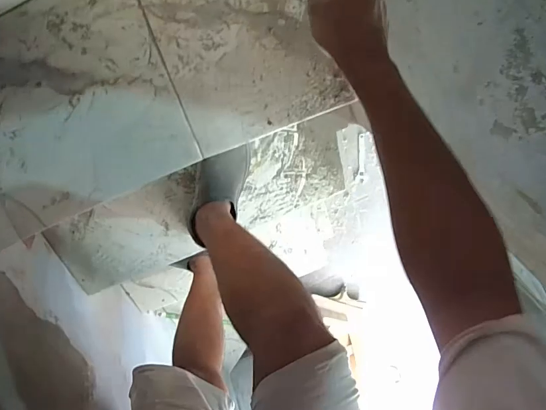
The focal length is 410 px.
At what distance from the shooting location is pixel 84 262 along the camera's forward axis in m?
0.810

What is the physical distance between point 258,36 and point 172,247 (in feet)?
1.715

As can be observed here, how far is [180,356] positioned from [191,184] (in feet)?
1.167

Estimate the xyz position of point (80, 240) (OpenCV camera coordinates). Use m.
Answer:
(-0.403, 0.074, 0.784)

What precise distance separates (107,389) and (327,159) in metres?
0.671

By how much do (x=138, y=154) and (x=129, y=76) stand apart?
0.107m

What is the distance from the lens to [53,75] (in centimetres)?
43.5

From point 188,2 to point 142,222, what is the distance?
484 mm

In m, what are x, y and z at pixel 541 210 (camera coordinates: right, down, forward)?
(0.299, 0.006, 0.381)

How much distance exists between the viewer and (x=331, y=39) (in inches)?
13.32

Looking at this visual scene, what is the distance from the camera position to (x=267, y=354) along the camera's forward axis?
1.434ft

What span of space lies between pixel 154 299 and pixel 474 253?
1084 millimetres

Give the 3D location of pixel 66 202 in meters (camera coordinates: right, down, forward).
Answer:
(-0.291, -0.004, 0.526)

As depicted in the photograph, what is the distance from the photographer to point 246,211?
2.856 ft

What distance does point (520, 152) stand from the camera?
37.9 centimetres

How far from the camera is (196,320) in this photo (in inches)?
34.76

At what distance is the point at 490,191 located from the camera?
471 millimetres

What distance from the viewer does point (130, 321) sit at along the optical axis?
106.4cm
